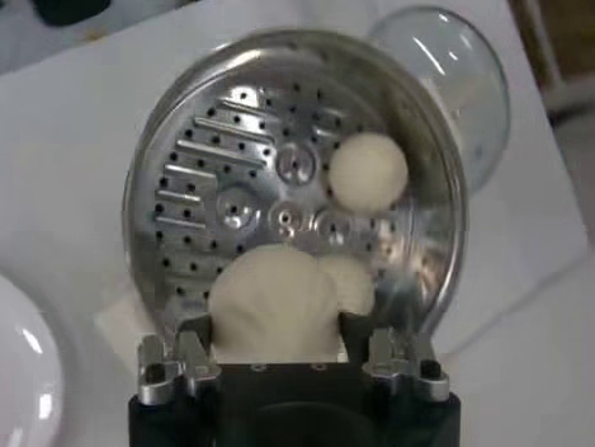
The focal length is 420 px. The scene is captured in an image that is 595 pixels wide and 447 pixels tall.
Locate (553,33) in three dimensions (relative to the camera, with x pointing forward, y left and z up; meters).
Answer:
(1.528, -0.882, 0.655)

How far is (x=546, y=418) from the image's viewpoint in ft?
1.626

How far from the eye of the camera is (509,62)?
2.290 feet

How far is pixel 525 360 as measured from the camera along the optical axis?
1.947 ft

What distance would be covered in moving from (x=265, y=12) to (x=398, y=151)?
29.1 cm

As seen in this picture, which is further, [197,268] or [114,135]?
[114,135]

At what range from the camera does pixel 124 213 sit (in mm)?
281

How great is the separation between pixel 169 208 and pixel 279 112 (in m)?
0.138

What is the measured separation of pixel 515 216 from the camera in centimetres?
70.6

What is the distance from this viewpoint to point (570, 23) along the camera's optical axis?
1.499 m

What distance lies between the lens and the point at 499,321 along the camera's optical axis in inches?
27.18

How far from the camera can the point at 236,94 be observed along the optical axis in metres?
0.380

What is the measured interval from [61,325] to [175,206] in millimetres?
231

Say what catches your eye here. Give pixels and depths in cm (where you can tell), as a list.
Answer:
- steamer (184,140): 36.1 cm
- cream-white baozi (272,305)

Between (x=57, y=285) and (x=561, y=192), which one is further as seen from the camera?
(x=561, y=192)

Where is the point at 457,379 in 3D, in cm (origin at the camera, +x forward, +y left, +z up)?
(60.7, -22.4, -21.9)

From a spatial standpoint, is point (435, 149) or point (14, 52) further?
point (14, 52)

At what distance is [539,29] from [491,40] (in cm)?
107.6
